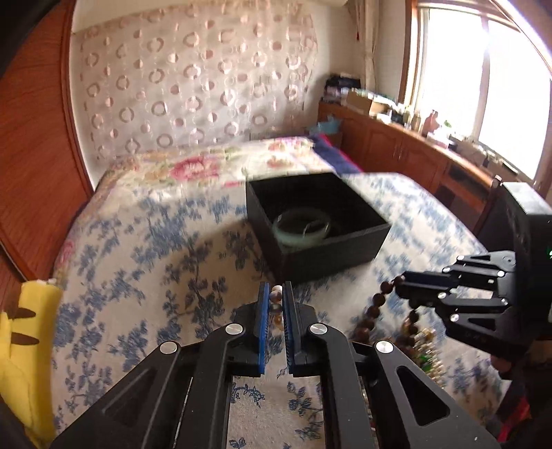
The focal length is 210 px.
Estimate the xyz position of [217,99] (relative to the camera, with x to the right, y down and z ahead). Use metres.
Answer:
(-0.538, -1.244, 1.617)

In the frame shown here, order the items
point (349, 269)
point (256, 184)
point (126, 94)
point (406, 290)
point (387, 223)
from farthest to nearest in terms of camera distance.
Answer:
point (126, 94) → point (256, 184) → point (349, 269) → point (387, 223) → point (406, 290)

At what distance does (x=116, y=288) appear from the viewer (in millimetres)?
189

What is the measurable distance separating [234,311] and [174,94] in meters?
2.002

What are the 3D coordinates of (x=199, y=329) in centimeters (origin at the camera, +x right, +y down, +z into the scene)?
(-6.9, 8.5, 17.0)

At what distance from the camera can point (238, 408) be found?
121 mm

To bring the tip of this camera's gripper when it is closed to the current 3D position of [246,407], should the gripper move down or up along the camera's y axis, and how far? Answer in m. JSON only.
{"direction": "down", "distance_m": 0.098}

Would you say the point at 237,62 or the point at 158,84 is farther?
the point at 237,62

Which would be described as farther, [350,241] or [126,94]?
[126,94]

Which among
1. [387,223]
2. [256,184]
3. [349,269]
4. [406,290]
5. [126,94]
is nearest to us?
[406,290]

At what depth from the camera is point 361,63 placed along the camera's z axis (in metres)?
1.487

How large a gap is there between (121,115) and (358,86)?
2.309 m

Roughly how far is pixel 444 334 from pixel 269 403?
0.197 metres

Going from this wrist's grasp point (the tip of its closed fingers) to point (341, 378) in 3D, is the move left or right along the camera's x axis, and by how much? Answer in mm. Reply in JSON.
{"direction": "right", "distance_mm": 19}

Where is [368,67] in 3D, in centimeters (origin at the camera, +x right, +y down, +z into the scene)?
(90.7, -164.3, 144.2)

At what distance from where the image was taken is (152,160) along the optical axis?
1082mm

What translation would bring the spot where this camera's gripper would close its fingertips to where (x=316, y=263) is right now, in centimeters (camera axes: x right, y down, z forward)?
(3.9, -0.8, 6.5)

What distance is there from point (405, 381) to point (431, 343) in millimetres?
174

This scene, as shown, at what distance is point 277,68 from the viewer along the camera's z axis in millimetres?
1556

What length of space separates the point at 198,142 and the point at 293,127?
0.980 metres

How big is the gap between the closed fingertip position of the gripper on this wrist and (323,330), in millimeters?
60

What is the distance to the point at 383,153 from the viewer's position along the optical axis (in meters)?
1.418

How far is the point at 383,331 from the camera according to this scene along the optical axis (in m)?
0.172

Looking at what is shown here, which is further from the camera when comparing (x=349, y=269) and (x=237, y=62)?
(x=237, y=62)

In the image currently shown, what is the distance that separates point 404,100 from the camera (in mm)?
1387

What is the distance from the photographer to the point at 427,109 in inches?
51.40

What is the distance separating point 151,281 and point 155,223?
0.342 ft
